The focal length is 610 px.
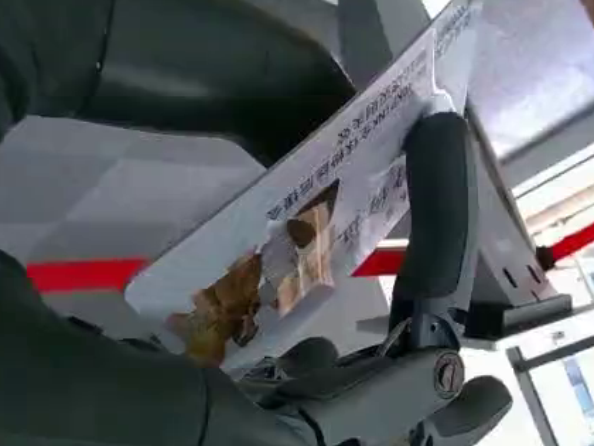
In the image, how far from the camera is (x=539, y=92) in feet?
8.811

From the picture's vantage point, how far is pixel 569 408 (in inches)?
137.46

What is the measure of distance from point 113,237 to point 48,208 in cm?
42.4

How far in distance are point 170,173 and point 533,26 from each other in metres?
1.465

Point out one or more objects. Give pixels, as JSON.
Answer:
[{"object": "card", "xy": [331, 198]}]

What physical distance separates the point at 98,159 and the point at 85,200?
30.0cm

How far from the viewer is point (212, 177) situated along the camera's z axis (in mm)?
2574

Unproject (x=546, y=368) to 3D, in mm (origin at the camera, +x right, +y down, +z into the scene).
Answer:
(1561, 917, 3625)

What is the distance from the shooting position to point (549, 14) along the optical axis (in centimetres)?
209.9

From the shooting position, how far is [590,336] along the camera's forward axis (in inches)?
135.11

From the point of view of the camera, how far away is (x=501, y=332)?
1.022 meters

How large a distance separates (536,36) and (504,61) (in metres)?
0.161

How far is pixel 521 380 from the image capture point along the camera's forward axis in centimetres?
366.6

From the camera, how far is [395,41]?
1.338 metres

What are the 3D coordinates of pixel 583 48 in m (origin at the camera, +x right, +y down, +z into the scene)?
(1.198, -0.736, 2.422)
